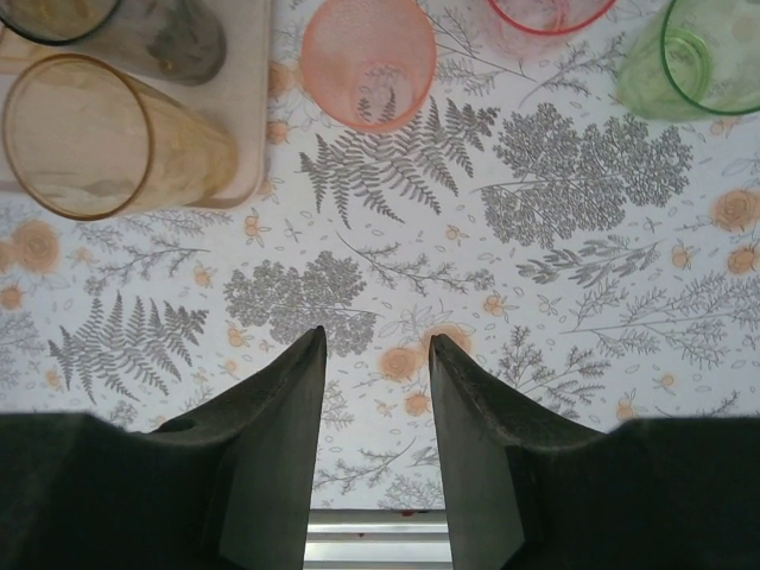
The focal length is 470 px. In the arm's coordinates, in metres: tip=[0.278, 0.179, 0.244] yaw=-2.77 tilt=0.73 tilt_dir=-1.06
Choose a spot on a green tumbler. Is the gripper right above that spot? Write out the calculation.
Green tumbler: pixel (692, 65)
Where the gripper would land: (417, 265)
Gap right in the picture ≈ 0.193 m
Gap up in the picture ≈ 0.147 m
Picture right, in the arm's axes = (cos(yaw), sin(yaw)) = (cos(-2.77), sin(-2.77)) = (-0.932, -0.363)
Picture up, in the arm's axes = (-sin(yaw), cos(yaw)) = (0.363, -0.932)
Move = gap right × picture right + gap up × picture up = 0.193 × (-0.932, -0.363) + 0.147 × (0.363, -0.932) = (-0.127, -0.207) m
Goal = tip + move = (0.278, 0.179) + (-0.127, -0.207) = (0.151, -0.028) m
Distance to move = √((-0.127)² + (-0.207)²) = 0.243 m
Lined up (within 0.02 m)? 0.243 ≥ 0.02, so no
